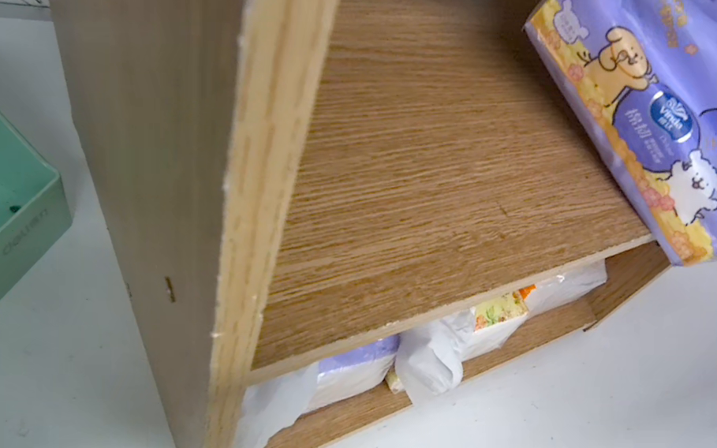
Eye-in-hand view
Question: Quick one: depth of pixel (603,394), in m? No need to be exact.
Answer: 0.39

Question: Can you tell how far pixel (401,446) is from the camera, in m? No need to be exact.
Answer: 0.33

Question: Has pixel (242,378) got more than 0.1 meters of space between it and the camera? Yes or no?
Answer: yes

